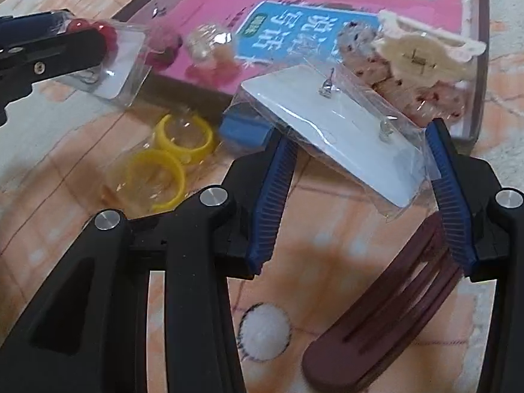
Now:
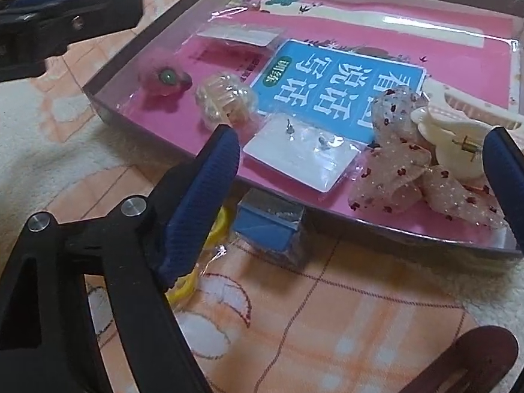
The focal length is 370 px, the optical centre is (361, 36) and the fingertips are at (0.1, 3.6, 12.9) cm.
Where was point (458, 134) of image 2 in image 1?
[408, 47]
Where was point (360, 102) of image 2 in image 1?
[328, 43]
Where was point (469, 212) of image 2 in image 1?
[420, 109]
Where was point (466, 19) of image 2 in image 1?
out of view
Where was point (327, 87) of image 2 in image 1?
[299, 34]
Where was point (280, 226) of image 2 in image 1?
[259, 125]
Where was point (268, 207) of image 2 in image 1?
[248, 112]
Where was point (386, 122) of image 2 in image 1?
[349, 49]
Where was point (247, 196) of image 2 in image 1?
[230, 107]
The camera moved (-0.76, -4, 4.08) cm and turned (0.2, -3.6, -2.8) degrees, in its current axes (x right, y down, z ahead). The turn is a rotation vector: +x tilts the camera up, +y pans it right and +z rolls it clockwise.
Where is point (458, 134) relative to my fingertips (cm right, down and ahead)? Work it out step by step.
Match in image 1: (408, 47)
Lens distortion: small
With the camera's turn undone = (408, 47) rotated by (-0.2, 3.6, 2.8) degrees = (431, 51)
Shift in y = 51 − 134 = -83 px
Pixels from centre = 51 − 36 = 15 px
Depth = (focal length × move down − pixels from centre × move ahead) ÷ shift = (370 × (-4) − 15 × 4.08) ÷ (-83) = (-1480 − 61.2) ÷ (-83) = -1541.2 ÷ (-83) = 18.6 cm
Right of the camera ≈ 5.1 cm
Down from the camera ≈ 5.2 cm
Offset = (right, down, depth) − fingertips = (5.1, 5.2, 18.6) − (0.1, 3.6, 12.9) = (5.0, 1.6, 5.7) cm
Between the fingers? no
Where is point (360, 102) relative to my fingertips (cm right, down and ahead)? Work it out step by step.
Match in image 1: (328, 43)
Lens distortion: small
With the camera's turn undone = (328, 43) rotated by (-0.2, 3.6, 2.8) degrees = (351, 43)
Shift in y = 43 − 102 = -59 px
Pixels from centre = 43 − 36 = 7 px
Depth = (focal length × move down − pixels from centre × move ahead) ÷ shift = (370 × (-4) − 7 × 4.08) ÷ (-59) = (-1480 − 28.56) ÷ (-59) = -1508.56 ÷ (-59) = 25.6 cm
Right of the camera = (x − centre x) × depth ÷ focal length = (360 − 361) × 25.6 ÷ 370 = -0.1 cm
Down from the camera = (y − centre y) × depth ÷ focal length = (102 − 36) × 25.6 ÷ 370 = 4.6 cm
Offset = (right, down, depth) − fingertips = (-0.1, 4.6, 25.6) − (0.1, 3.6, 12.9) = (-0.2, 1.0, 12.7) cm
Between the fingers? no
